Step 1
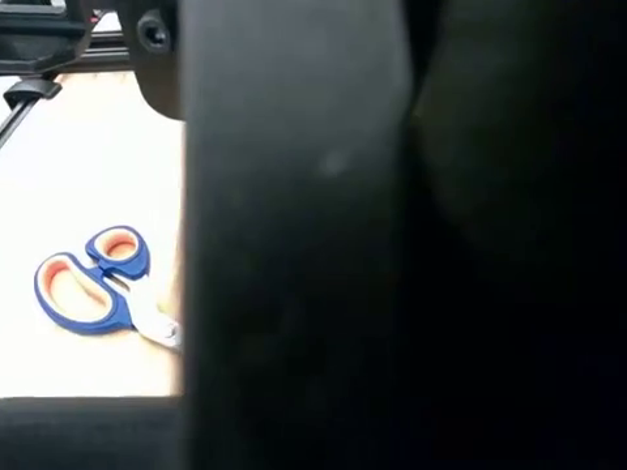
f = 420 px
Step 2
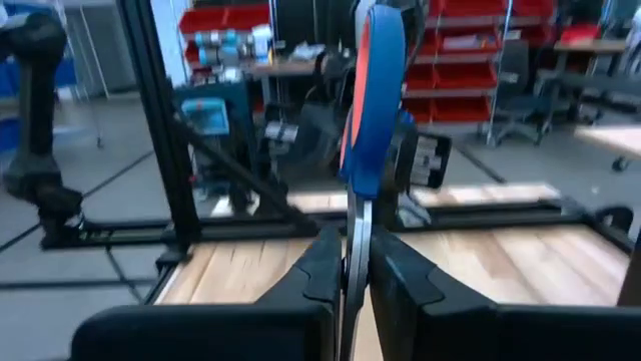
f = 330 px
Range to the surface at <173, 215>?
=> 56.6 cm
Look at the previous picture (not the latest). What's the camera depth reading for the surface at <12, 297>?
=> 27.4 cm
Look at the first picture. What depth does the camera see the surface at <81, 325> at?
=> 25.4 cm
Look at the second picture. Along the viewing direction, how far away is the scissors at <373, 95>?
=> 8.3 cm
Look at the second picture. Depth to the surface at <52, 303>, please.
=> 161.4 cm
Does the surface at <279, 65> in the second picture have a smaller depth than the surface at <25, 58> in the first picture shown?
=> No
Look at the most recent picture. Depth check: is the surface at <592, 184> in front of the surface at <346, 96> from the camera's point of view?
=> No
